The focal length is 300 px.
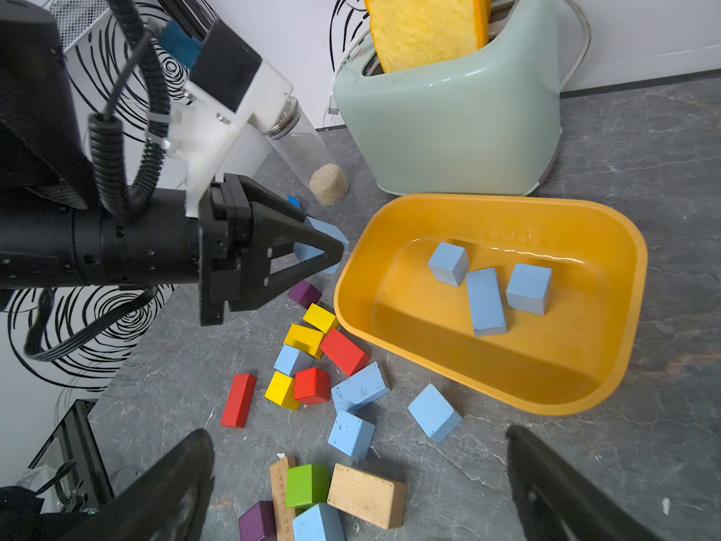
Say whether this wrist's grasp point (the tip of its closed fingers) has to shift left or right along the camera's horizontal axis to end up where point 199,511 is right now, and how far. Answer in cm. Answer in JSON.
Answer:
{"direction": "left", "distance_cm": 4.6}

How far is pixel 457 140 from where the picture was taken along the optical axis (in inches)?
11.76

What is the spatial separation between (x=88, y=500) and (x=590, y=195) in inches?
29.67

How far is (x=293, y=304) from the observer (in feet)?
1.484

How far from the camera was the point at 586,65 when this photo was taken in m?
0.387

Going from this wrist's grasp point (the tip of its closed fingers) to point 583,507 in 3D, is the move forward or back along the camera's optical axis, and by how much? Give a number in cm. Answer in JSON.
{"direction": "back", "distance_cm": 3.1}

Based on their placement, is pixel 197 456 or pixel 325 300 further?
pixel 325 300

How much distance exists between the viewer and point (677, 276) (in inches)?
9.65

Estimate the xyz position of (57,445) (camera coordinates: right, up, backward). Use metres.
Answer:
(-0.581, -0.312, -0.574)

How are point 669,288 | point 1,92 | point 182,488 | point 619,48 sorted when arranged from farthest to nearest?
1. point 619,48
2. point 669,288
3. point 1,92
4. point 182,488

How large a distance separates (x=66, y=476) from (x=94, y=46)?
70.2cm

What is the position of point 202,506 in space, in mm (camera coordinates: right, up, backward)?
(-46, -64, -88)

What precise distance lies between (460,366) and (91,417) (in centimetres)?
68.8

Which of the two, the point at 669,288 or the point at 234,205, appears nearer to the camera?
the point at 234,205

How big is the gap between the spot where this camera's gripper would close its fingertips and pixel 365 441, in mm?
219

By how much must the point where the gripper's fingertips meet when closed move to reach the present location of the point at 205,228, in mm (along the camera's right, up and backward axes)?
(-79, 70, -58)

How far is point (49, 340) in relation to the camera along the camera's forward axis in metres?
0.574

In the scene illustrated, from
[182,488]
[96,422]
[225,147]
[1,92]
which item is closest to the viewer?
[182,488]

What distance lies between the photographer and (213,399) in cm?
43.4

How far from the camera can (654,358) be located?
228 millimetres

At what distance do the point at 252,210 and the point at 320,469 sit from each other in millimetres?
243

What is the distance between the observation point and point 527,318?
11.05 inches

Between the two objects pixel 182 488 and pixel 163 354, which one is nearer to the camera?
pixel 182 488

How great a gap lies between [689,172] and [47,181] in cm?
47.1

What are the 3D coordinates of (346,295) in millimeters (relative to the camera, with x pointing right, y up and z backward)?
(-16, -26, -335)

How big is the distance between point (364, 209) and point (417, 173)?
13.1 cm

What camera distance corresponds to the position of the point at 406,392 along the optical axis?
0.306 m
